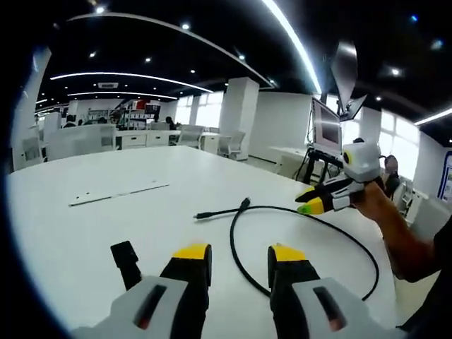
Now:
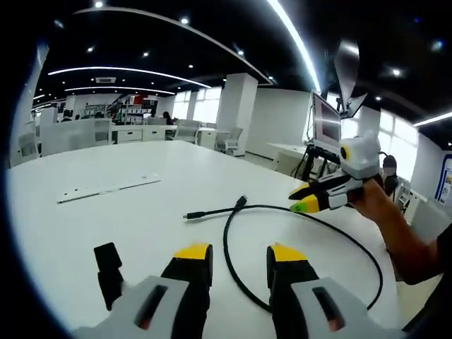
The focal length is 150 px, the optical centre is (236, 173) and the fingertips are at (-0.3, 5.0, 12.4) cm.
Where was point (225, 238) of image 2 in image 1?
[231, 235]
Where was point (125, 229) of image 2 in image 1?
[138, 229]
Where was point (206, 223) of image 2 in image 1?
[214, 223]
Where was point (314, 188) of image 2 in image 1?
[319, 191]
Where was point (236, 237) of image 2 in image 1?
[241, 236]
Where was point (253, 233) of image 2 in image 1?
[257, 231]
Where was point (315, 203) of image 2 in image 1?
[320, 205]
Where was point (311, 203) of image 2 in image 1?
[316, 205]
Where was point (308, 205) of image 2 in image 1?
[314, 207]
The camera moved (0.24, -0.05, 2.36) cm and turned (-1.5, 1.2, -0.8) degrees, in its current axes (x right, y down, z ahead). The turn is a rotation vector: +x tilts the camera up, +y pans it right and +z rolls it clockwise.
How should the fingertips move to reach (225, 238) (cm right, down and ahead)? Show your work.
Same point in image 1: (231, 235)
Lens distortion: small
Corrected for the turn = (231, 235) rotated by (1.5, -1.2, 0.8) degrees = (227, 230)
Shift in y = 230 - 238 = -8 px, too small to triangulate
Depth by eye ≈ 19.7 cm
Right of the camera ≈ -1.6 cm
Down from the camera ≈ 9.1 cm
From the fingertips = (right, down, depth) - fingertips = (-1.6, 9.1, 19.7) - (-0.3, 5.0, 12.4) = (-1.3, 4.1, 7.3) cm
Is that point where the fingertips would close? no
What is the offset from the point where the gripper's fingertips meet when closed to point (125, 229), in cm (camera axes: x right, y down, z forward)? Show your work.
Same point in image 1: (138, 229)
Lens distortion: too large to triangulate
Depth by eye ≈ 16.2 cm
Right of the camera ≈ -16.3 cm
Down from the camera ≈ 8.2 cm
From the fingertips = (right, down, depth) - fingertips = (-16.3, 8.2, 16.2) - (-0.3, 5.0, 12.4) = (-16.0, 3.2, 3.8) cm
Is that point where the fingertips would close? no
